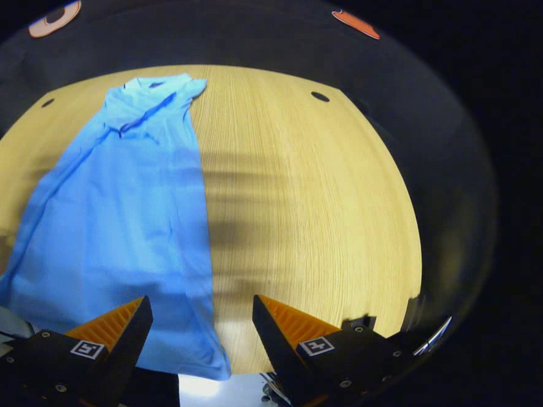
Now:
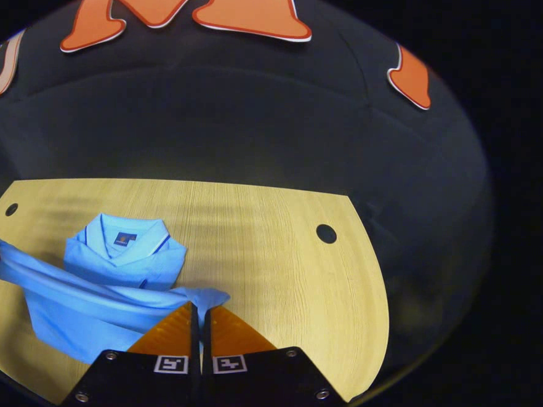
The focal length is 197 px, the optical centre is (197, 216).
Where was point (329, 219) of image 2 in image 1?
[322, 94]
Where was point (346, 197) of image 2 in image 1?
[338, 90]
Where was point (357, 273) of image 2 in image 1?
[352, 124]
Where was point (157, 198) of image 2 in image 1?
[182, 73]
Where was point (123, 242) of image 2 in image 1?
[154, 86]
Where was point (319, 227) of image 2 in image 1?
[313, 92]
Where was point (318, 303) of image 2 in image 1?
[319, 125]
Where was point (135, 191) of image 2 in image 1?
[163, 71]
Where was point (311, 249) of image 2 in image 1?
[311, 103]
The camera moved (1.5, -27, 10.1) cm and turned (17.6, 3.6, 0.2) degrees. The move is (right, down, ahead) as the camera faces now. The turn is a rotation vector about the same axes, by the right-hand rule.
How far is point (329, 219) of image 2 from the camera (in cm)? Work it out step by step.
In image 1: (322, 94)
Lens distortion: too large to triangulate
Depth ≈ 39.2 cm
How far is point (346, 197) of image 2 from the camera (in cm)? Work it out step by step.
In image 1: (338, 90)
Lens distortion: too large to triangulate
Depth ≈ 44.0 cm
